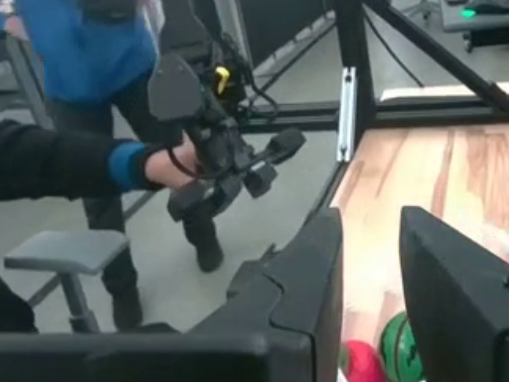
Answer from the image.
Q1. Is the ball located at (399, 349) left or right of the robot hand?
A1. Right!

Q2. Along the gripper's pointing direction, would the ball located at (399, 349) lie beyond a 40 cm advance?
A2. No.

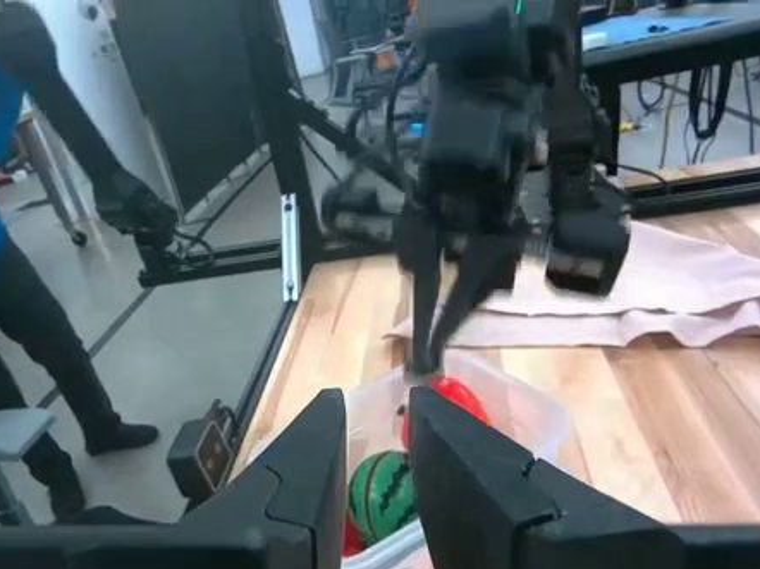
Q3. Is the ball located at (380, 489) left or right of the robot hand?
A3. Right!

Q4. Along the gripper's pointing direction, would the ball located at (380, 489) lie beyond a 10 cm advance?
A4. Yes.

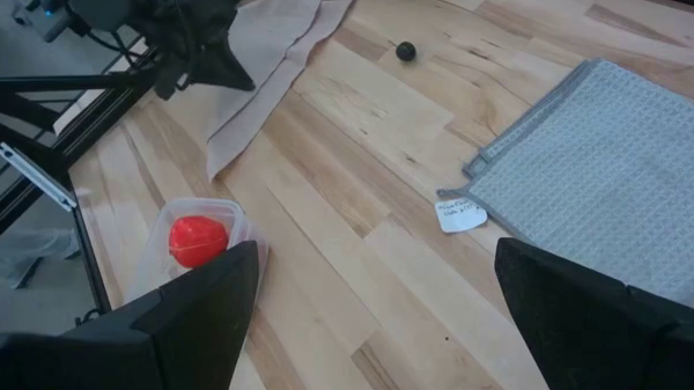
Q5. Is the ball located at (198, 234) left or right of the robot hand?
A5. Left!

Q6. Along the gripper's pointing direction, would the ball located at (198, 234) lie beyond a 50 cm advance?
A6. No.

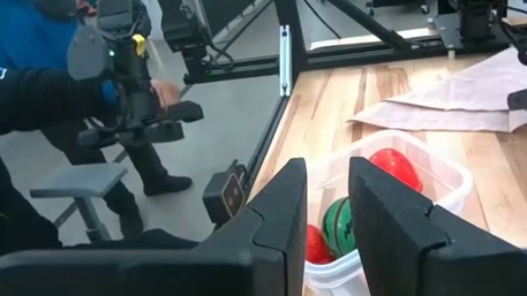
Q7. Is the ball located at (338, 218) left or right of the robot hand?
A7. Right!

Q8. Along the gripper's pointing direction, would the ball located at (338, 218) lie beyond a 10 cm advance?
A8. Yes.

